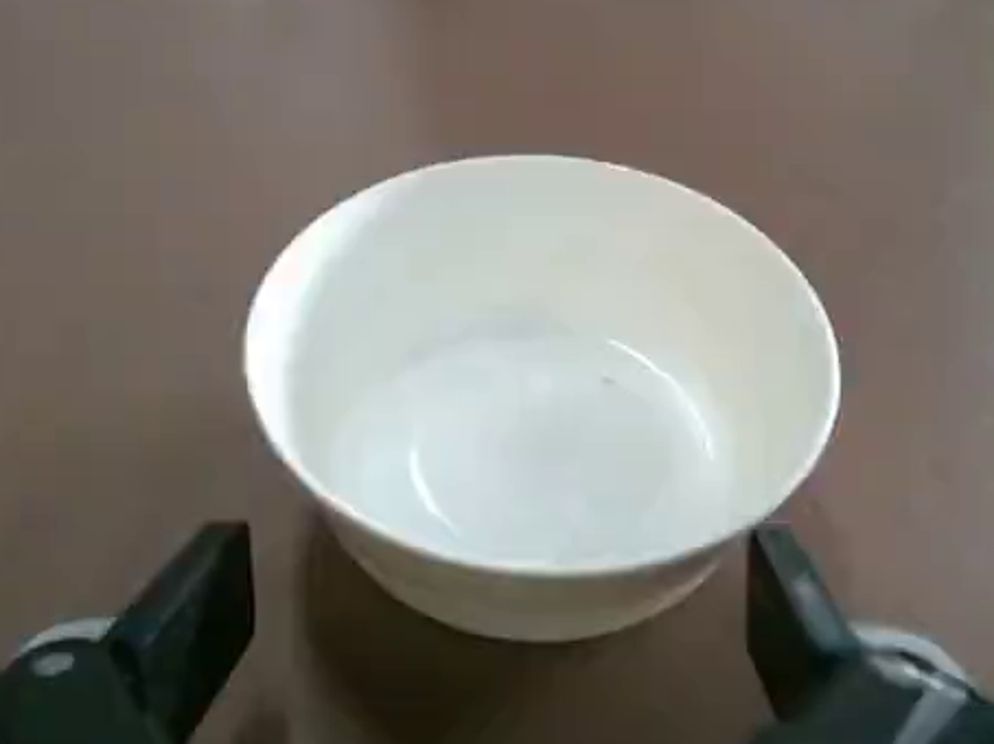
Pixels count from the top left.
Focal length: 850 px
> How much more must the gripper move forward for its fingers to be level with the white bowl located at (541,375) in centimeters?
roughly 5.4 centimeters
> In tool terms, how much left/right and up/down until the tool tip points at the white bowl located at (541,375) in centimeters?
right by 0.6 centimeters, then up by 1.6 centimeters
